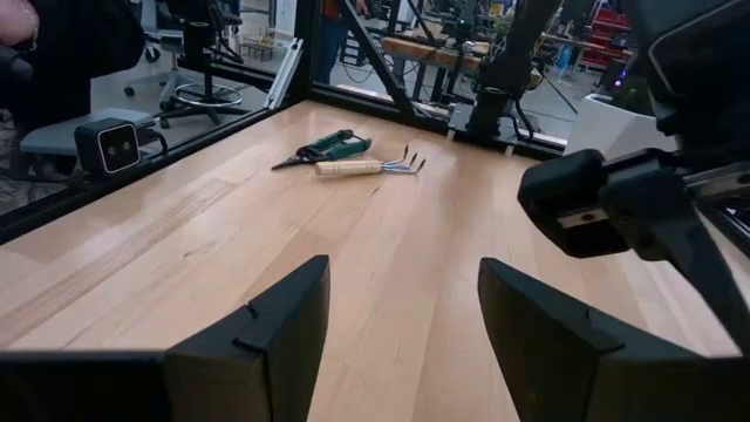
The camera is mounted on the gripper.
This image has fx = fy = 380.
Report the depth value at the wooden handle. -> 19 inches.
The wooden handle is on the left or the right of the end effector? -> Left.
